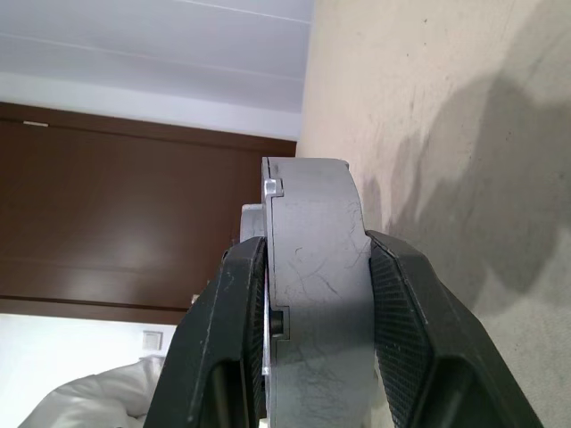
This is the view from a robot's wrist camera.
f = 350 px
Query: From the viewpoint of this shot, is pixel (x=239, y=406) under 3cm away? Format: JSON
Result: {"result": false}
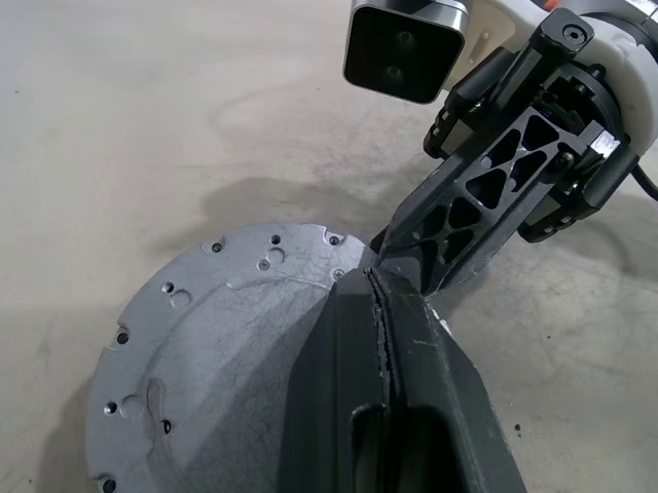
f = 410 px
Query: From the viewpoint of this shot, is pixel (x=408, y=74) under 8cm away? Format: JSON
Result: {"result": false}
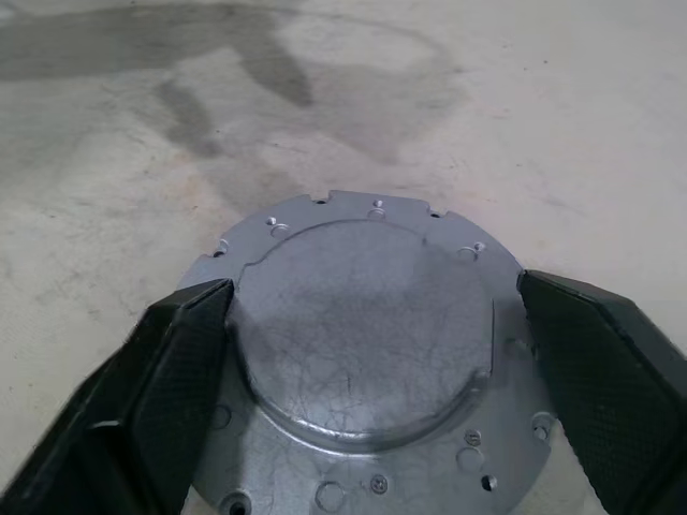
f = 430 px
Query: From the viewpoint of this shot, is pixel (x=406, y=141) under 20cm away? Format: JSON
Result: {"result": true}
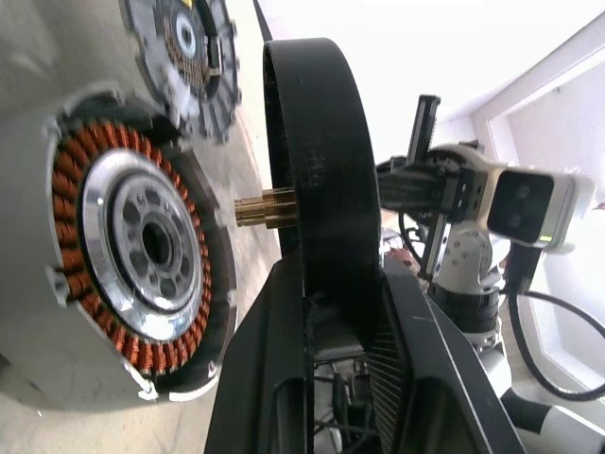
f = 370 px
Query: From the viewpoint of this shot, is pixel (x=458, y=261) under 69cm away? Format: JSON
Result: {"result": true}
